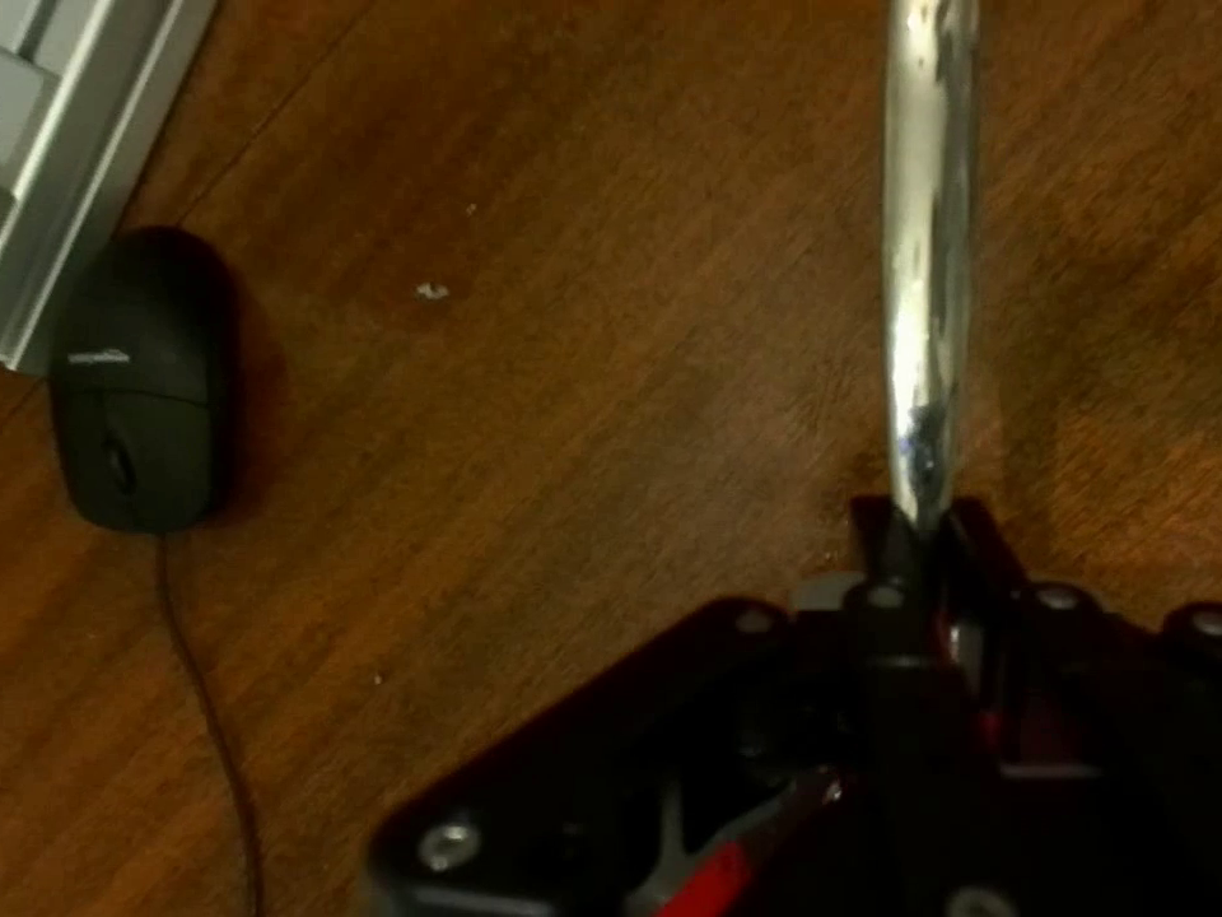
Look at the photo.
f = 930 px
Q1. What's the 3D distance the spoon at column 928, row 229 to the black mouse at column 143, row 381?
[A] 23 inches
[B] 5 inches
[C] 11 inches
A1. C

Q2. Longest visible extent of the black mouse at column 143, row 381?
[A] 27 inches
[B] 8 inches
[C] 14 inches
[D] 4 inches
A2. D

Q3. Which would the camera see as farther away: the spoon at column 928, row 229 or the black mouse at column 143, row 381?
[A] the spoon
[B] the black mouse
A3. B

